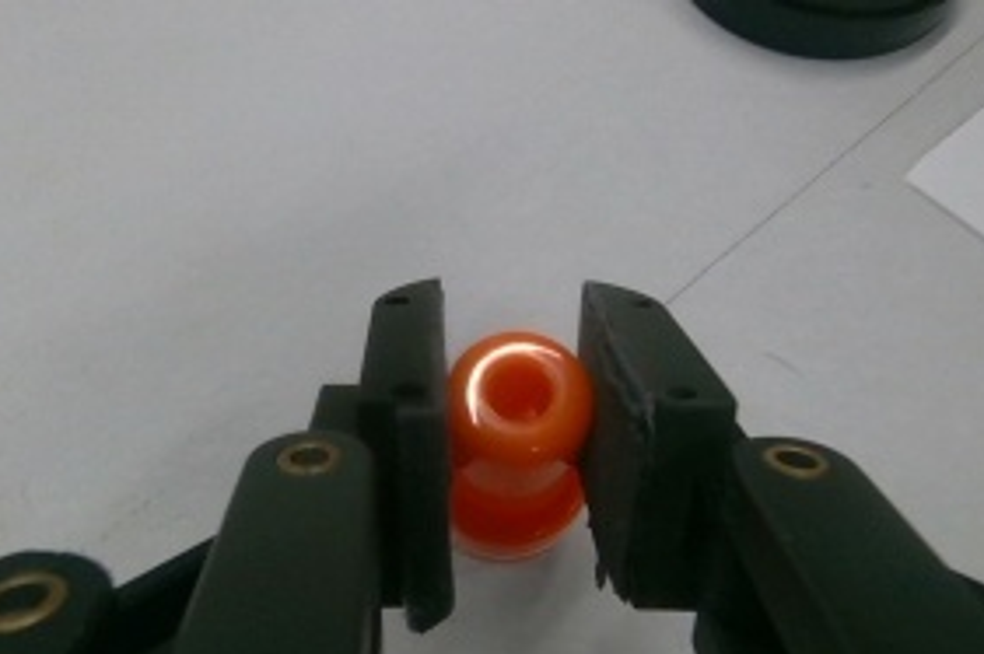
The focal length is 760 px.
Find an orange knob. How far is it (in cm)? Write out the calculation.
Pixel: (516, 379)
Edge pixels: (520, 333), (520, 557)
Span in the image = 557 - 333 = 224 px
True span: about 3.2 cm
Depth = focal length * true span / span in the image = 760 * 3.2 / 224 = 10.9 cm
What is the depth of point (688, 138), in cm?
16.4
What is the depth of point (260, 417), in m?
0.137
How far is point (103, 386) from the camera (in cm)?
14.0
